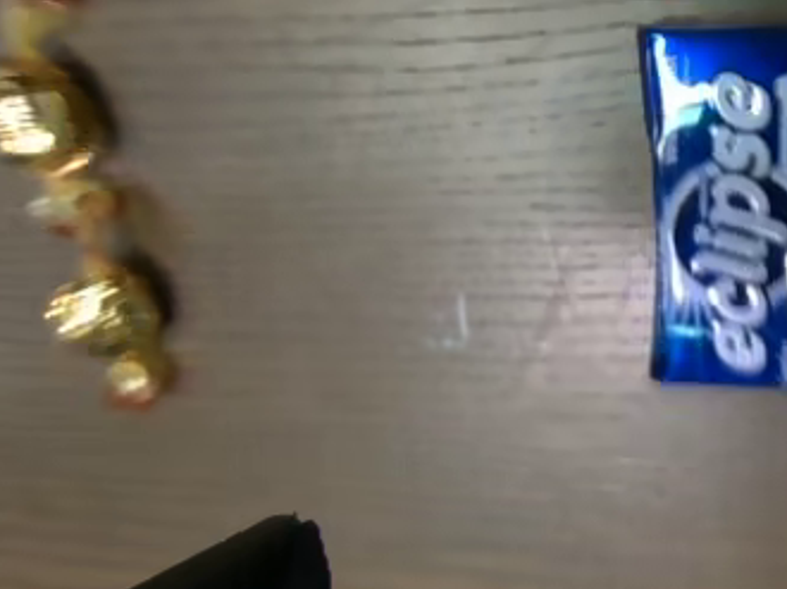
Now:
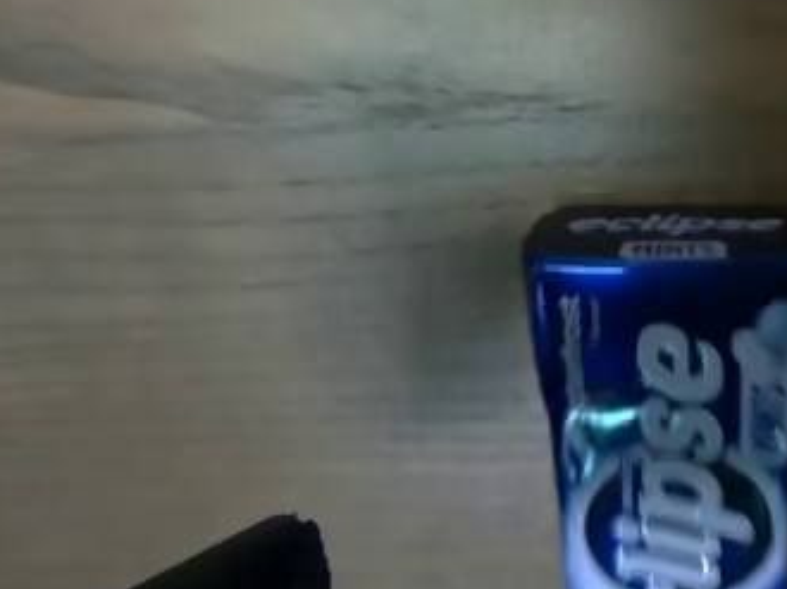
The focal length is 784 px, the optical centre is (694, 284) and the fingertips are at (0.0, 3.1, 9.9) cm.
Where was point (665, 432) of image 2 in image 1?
[729, 154]
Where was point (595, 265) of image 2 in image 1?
[687, 30]
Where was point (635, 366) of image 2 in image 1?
[711, 102]
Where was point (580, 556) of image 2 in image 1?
[668, 255]
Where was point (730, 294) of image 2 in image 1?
[775, 50]
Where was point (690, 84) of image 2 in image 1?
out of view
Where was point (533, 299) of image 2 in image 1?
[643, 56]
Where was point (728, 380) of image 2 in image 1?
[773, 113]
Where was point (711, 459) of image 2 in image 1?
[761, 175]
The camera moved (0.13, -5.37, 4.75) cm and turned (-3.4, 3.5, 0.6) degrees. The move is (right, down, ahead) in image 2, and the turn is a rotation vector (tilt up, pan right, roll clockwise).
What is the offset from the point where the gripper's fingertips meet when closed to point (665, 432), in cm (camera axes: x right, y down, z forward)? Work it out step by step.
Match in image 1: (729, 154)
Lens distortion: small
Corrected for the turn = (729, 154) rotated by (3.4, -3.5, -0.6) degrees = (680, 106)
Parallax in y = 106 - 432 = -326 px
Pixels from centre = 106 - 284 = -178 px
Depth = (focal length · move down - pixels from centre · move ahead) / parallax = (784 · (-5.37) - (-178) · 4.75) / (-326) = (-4210.08 - (-845.5)) / (-326) = -3364.58 / (-326) = 10.3 cm
Right of the camera = (x - centre x) · depth / focal length = (665 - 694) · 10.3 / 784 = -0.4 cm
Down from the camera = (y - centre y) · depth / focal length = (432 - 284) · 10.3 / 784 = 1.9 cm
From the fingertips = (right, down, depth) - fingertips = (-0.4, 1.9, 10.3) - (0.0, 3.1, 9.9) = (-0.4, -1.2, 0.4) cm
Between the fingers? maybe
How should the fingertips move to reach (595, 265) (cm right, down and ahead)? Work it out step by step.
Match in image 1: (687, 30)
Lens distortion: small
Corrected for the turn = (687, 30) rotated by (3.4, -3.5, -0.6) degrees = (635, -23)
Parallax in y = -23 - 265 = -288 px
Pixels from centre = -23 - 284 = -307 px
Depth = (focal length · move down - pixels from centre · move ahead) / parallax = (784 · (-5.37) - (-307) · 4.75) / (-288) = (-4210.08 - (-1458.25)) / (-288) = -2751.83 / (-288) = 9.6 cm
Right of the camera = (x - centre x) · depth / focal length = (595 - 694) · 9.6 / 784 = -1.2 cm
Down from the camera = (y - centre y) · depth / focal length = (265 - 284) · 9.6 / 784 = -0.2 cm
From the fingertips = (right, down, depth) - fingertips = (-1.2, -0.2, 9.6) - (0.0, 3.1, 9.9) = (-1.2, -3.3, -0.3) cm
Between the fingers? no
